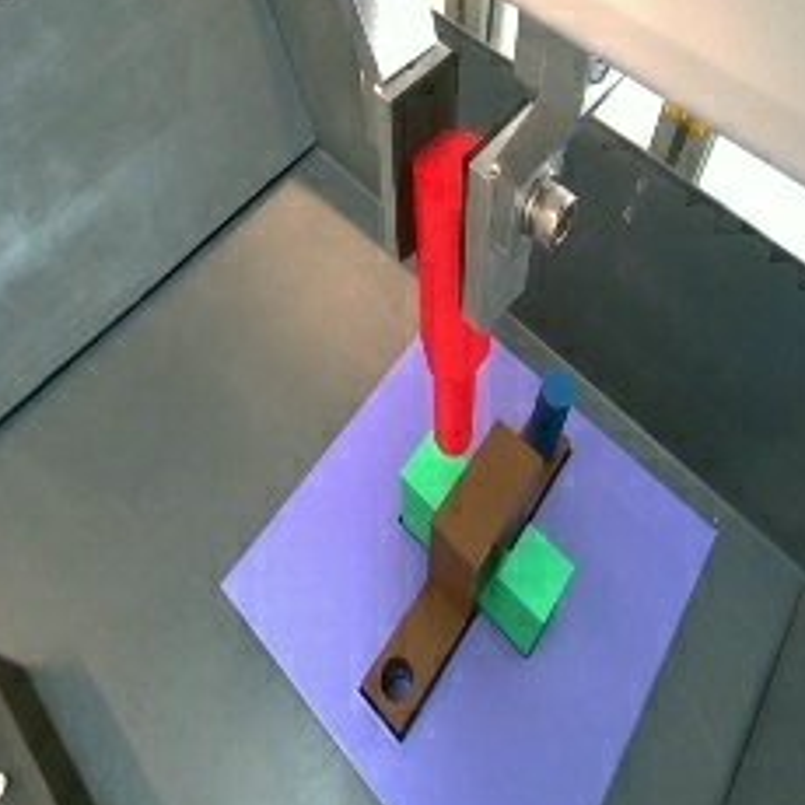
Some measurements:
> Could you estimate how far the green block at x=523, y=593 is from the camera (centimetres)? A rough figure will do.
29 cm.
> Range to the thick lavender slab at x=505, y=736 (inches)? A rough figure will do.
Roughly 12 in.
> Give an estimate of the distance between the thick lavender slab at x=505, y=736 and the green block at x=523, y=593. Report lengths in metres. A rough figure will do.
Approximately 0.07 m.
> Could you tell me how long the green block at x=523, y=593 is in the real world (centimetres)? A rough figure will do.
Roughly 5 cm.
